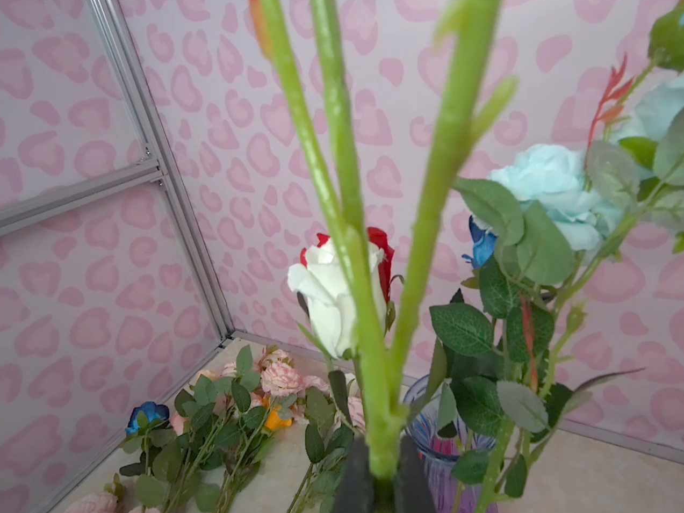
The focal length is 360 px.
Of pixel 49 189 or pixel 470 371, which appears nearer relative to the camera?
pixel 470 371

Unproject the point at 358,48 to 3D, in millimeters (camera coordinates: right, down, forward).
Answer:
(24, -264, 486)

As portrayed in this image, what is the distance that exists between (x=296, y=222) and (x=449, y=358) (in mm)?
493

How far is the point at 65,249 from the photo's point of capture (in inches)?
26.19

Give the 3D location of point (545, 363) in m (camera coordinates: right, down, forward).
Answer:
(0.106, 0.052, 0.178)

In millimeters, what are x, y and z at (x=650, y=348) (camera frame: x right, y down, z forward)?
(418, 116, 447)

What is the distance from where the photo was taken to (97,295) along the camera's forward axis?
2.344ft

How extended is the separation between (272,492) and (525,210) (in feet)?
1.84

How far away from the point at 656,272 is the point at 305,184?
0.52m

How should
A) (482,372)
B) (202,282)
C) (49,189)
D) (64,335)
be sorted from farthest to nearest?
(202,282) > (64,335) > (49,189) > (482,372)

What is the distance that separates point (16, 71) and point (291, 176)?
41.7 cm

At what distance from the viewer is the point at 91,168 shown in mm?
678

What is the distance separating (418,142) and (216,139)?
38.9cm

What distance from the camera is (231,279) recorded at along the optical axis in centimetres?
86.1

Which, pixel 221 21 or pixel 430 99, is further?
pixel 221 21

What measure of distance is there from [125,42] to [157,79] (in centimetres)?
6.7

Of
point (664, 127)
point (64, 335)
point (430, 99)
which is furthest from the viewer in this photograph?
point (64, 335)

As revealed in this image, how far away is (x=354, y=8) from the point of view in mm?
467

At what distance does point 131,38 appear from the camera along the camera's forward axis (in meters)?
0.68

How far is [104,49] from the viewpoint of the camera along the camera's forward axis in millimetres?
672

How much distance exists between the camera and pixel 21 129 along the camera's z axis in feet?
1.97

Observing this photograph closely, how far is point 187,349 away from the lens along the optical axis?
0.88m

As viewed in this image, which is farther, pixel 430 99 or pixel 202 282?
pixel 202 282
